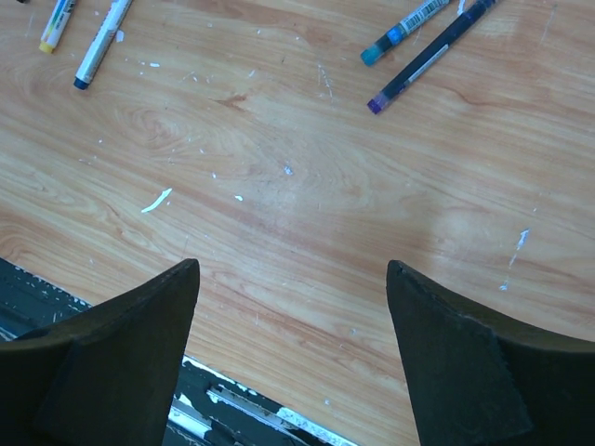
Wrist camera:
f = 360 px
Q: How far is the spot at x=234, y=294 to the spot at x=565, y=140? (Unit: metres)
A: 0.240 metres
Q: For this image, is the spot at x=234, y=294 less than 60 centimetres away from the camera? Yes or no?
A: yes
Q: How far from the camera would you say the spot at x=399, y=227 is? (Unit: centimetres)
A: 24.2 centimetres
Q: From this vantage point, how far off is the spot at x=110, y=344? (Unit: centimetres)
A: 7.9 centimetres
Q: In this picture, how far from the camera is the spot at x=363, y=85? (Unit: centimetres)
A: 24.1 centimetres
